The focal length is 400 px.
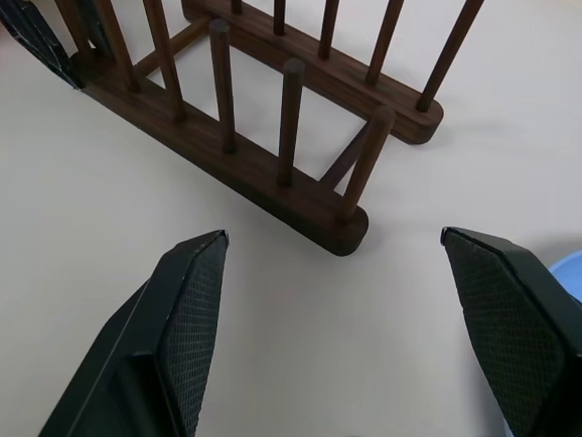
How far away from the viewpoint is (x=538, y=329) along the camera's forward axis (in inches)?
2.61

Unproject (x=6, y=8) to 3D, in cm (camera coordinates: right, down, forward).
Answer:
(-15.3, -11.3, 21.0)

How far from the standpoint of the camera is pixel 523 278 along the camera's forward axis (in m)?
0.073

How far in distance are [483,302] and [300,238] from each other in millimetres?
129

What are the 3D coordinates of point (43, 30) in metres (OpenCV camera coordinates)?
(-0.138, -0.105, 0.218)

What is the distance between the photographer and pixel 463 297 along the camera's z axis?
9.6 centimetres

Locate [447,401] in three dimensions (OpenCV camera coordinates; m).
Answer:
(0.068, 0.080, 0.174)

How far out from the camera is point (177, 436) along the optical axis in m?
0.069

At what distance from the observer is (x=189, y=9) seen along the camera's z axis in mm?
281

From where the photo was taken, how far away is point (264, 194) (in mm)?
203

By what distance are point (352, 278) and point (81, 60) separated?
7.87 inches

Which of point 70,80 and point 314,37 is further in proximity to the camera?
point 314,37

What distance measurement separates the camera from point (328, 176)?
21.7 centimetres

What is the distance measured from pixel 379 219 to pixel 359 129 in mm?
64

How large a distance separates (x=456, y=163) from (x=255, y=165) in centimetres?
12.8

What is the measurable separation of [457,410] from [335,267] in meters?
0.082

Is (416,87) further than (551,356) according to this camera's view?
Yes

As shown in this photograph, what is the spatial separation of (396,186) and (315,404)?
12.6 centimetres

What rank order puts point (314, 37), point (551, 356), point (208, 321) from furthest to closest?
point (314, 37) > point (208, 321) > point (551, 356)

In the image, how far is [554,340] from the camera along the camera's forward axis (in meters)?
0.063

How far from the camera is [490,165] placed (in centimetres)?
24.7

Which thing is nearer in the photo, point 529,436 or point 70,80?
point 529,436

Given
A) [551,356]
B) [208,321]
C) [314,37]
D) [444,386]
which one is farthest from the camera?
[314,37]
